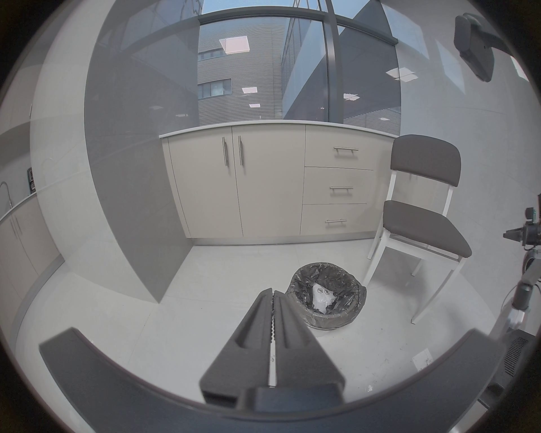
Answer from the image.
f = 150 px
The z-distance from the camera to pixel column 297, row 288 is 46.1cm.
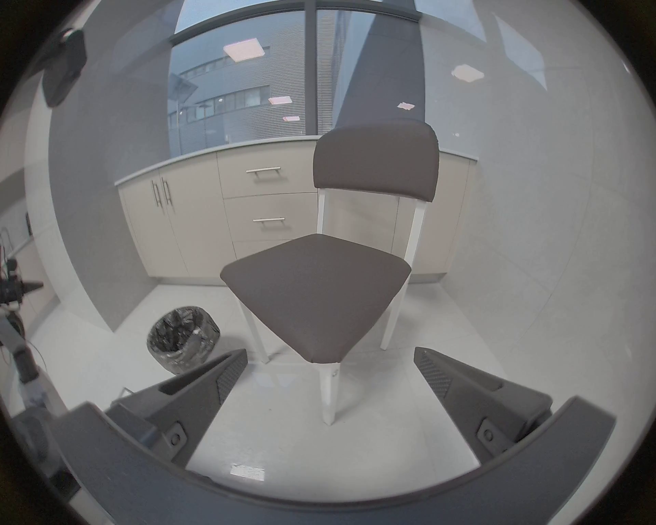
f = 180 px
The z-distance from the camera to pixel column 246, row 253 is 88.8cm.
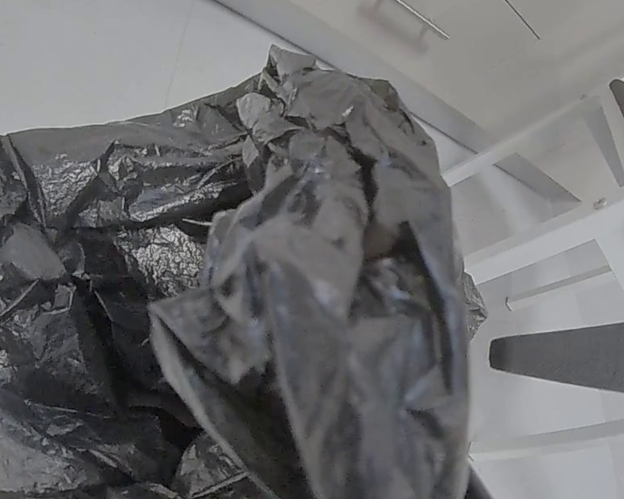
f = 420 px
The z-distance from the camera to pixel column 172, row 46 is 54.0cm.
